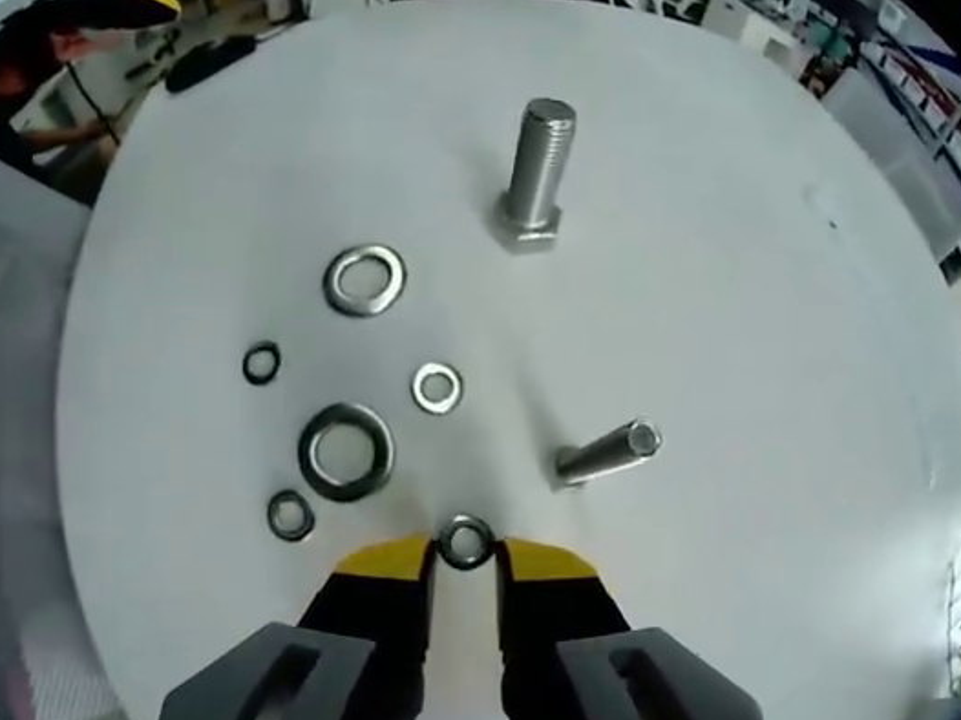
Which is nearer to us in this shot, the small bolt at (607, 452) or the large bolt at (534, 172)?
The small bolt.

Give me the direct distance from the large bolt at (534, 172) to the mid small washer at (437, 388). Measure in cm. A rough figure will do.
9 cm.

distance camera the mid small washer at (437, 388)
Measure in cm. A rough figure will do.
14 cm.

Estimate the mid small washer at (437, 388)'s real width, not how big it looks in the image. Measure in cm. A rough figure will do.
2 cm.

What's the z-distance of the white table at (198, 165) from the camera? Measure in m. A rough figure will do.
0.19 m.

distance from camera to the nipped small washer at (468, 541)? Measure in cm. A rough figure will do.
12 cm.

